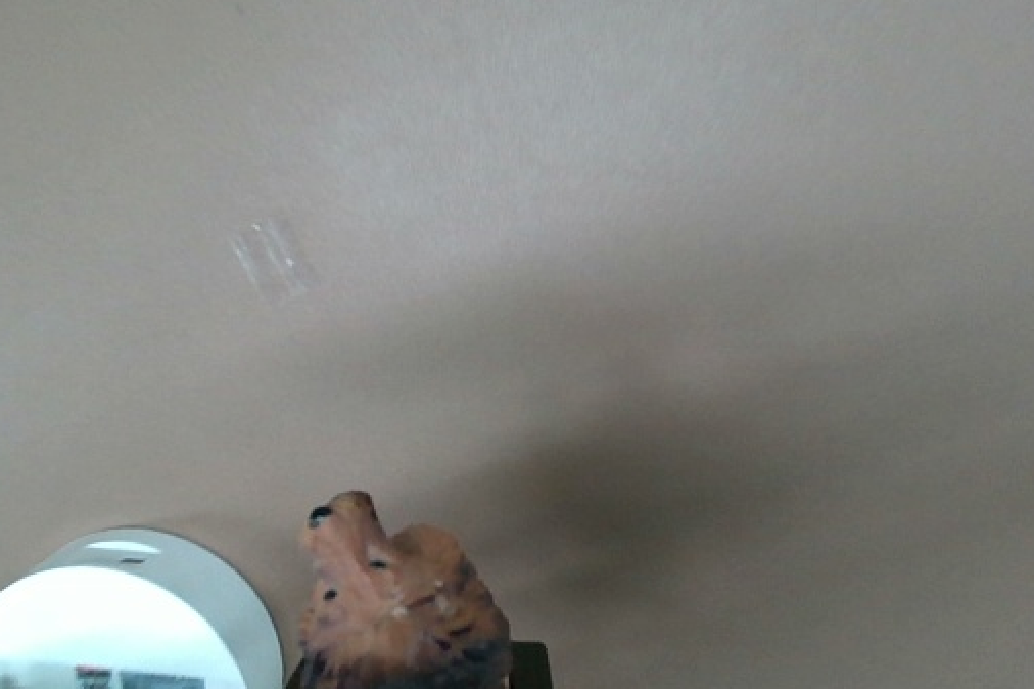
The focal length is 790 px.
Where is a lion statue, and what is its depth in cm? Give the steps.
Position in the image: (403, 651)
Opposite edges: (303, 679), (509, 679)
Span in pixels = 509 − 303 = 206 px
Actual span ≈ 3.6 cm
Depth = focal length × actual span ÷ span in pixels = 790 × 3.6 ÷ 206 = 13.8 cm
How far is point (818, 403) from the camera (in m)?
0.29
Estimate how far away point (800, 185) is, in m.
0.27
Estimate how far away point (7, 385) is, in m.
0.31
